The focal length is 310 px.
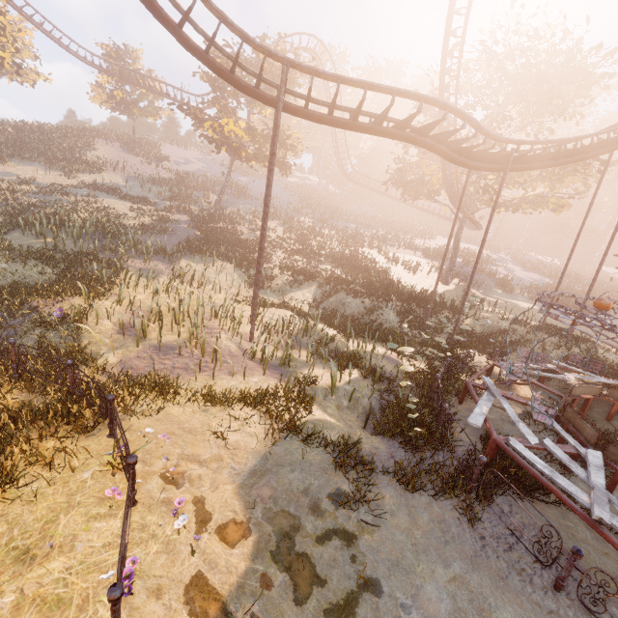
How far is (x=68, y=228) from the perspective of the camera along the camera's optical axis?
19.4 meters

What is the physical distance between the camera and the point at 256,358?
11477 millimetres

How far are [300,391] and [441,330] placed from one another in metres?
12.1

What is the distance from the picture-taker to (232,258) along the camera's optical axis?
21797 mm

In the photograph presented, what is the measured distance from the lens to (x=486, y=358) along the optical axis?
51.1 ft

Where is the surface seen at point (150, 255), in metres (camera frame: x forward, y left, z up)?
(17.64, 9.07, 3.06)

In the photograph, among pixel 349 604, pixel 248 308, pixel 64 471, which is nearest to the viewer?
pixel 349 604

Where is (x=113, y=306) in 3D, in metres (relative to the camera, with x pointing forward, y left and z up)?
(12.18, 7.71, 0.10)

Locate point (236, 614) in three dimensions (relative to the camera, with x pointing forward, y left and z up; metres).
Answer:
(4.24, 1.00, -4.19)

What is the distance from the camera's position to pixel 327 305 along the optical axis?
19.8 m

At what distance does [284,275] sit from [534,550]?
715 inches

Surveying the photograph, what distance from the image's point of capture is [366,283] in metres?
22.9

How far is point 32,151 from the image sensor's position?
111ft

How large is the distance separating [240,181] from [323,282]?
36409mm

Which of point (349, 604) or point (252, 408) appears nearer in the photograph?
point (349, 604)

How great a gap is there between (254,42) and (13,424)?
39.2 ft

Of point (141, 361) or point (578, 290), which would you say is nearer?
point (141, 361)

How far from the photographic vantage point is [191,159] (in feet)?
173

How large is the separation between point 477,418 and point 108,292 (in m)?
14.7

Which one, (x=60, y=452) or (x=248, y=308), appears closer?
(x=60, y=452)

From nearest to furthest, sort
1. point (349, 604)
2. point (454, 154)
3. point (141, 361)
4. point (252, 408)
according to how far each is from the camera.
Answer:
point (349, 604)
point (252, 408)
point (141, 361)
point (454, 154)

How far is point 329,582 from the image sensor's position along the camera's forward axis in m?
4.80

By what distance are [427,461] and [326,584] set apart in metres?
4.09
